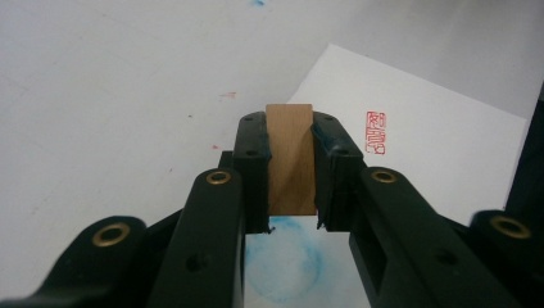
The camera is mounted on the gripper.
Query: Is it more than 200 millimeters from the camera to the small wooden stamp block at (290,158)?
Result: no
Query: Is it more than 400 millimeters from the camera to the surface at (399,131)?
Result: no
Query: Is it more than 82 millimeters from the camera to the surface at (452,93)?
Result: yes
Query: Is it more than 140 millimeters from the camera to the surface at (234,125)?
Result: yes
